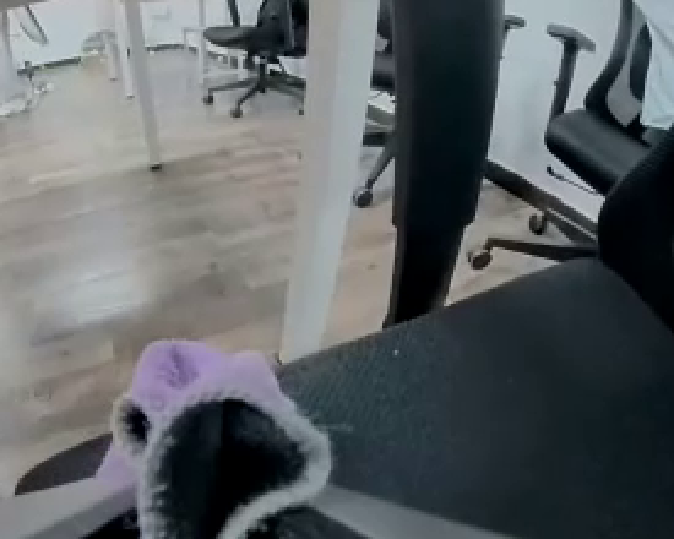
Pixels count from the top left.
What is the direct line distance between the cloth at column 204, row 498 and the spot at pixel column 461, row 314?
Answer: 164 millimetres
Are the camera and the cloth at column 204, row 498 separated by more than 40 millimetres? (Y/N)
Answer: Y
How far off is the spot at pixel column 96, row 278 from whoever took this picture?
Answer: 815 millimetres
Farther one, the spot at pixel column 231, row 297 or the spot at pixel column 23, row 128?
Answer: the spot at pixel column 23, row 128
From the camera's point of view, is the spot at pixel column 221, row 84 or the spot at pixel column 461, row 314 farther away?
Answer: the spot at pixel column 221, row 84
